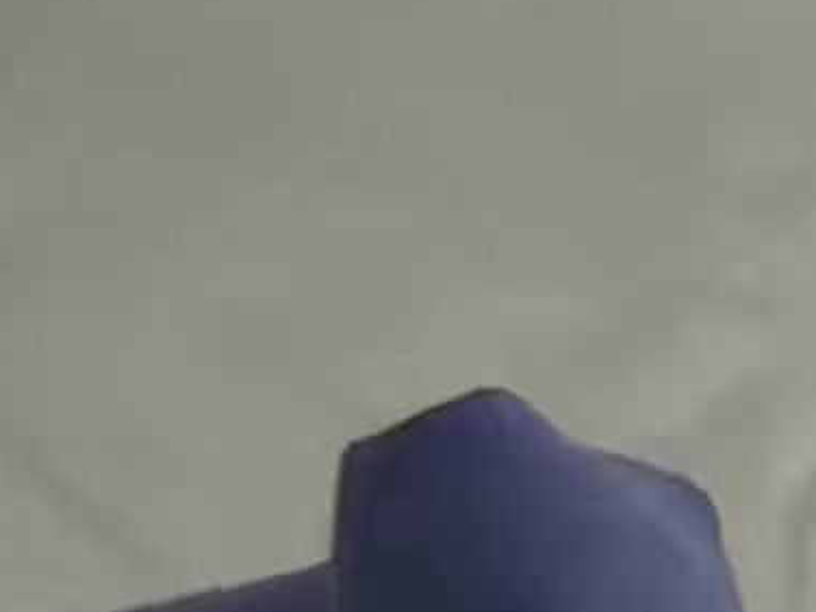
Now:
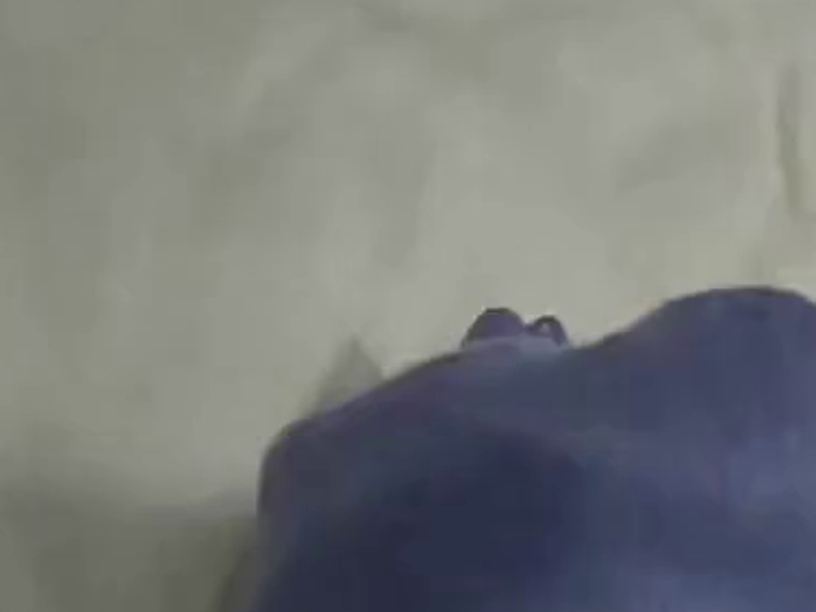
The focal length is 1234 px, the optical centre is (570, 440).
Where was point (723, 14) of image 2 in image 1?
[804, 289]
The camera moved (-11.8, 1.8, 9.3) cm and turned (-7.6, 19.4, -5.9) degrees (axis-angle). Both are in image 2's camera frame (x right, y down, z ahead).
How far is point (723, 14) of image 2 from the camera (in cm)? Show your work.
Same point in image 1: (804, 289)
Lens distortion: too large to triangulate
Depth by eye ≈ 40.7 cm
